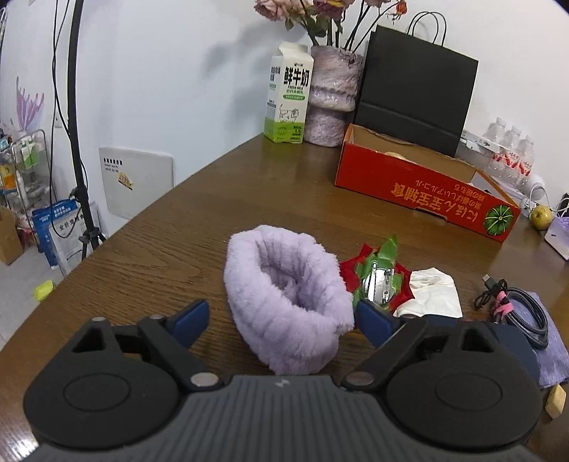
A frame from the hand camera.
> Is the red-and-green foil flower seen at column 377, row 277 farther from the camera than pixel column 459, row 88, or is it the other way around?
pixel column 459, row 88
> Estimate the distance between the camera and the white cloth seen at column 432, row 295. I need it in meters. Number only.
0.205
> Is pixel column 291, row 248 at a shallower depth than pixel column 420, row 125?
Yes.
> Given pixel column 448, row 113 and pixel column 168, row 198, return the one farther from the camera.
pixel column 448, row 113
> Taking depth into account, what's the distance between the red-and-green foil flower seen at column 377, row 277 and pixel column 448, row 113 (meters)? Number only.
0.526
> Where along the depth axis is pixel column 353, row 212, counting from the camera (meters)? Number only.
0.338
